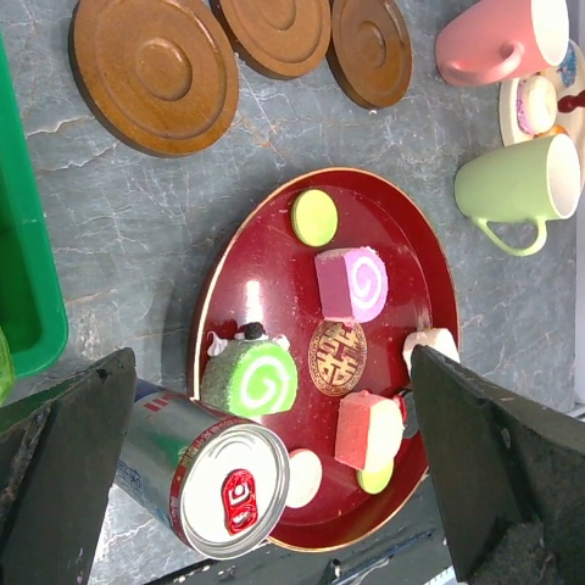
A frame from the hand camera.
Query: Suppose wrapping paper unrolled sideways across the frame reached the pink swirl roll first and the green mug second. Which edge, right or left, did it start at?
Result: Left.
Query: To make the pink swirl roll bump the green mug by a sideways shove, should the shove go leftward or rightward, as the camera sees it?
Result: Rightward.
